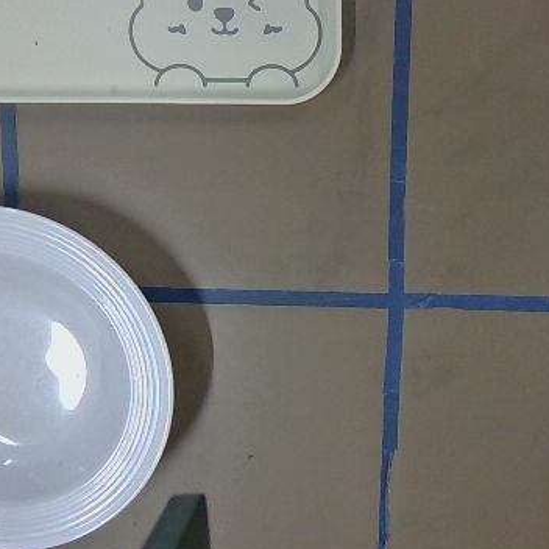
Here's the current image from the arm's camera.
Should the hand be moved left or right to match up with the plate near 22,386?
Answer:
Left
40 centimeters forward along the gripper axis — would that still leave it short of the plate near 22,386?
Answer:
No
